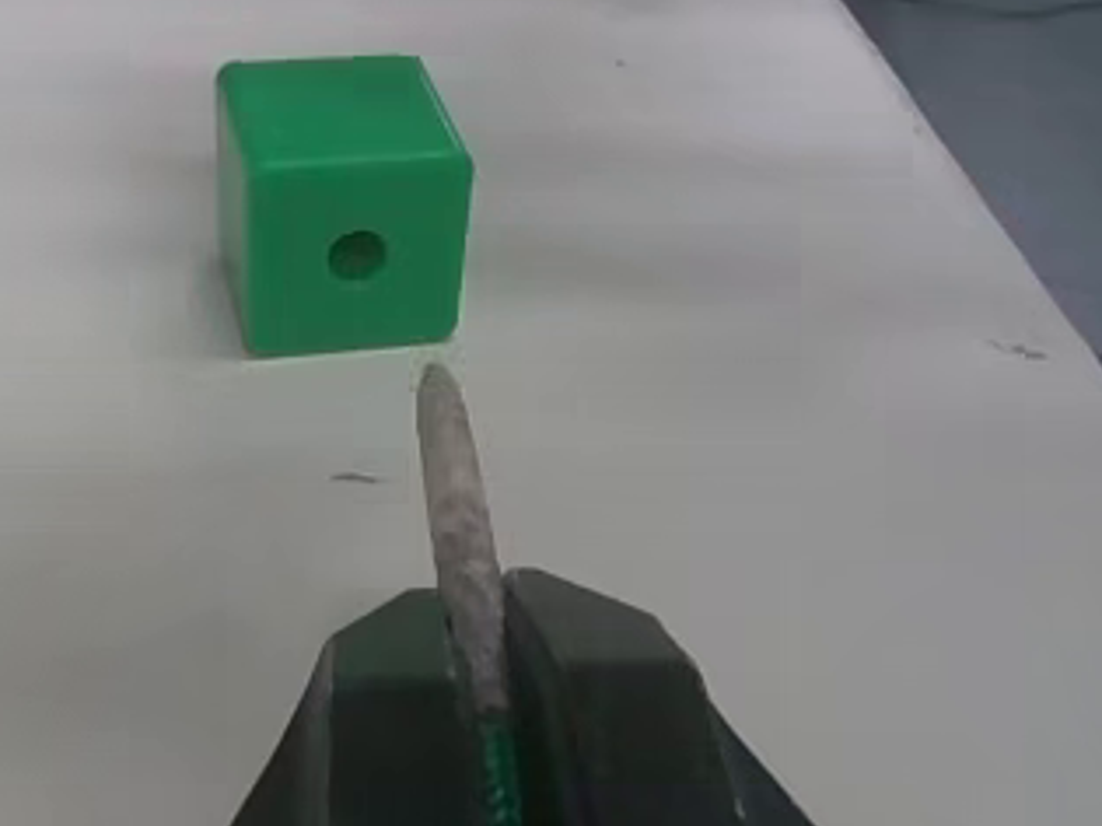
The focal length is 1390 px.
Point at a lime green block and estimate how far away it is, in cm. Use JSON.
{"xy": [341, 152], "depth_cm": 17.0}
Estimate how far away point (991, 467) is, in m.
0.174
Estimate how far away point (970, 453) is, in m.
0.176
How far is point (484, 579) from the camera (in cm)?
9.3
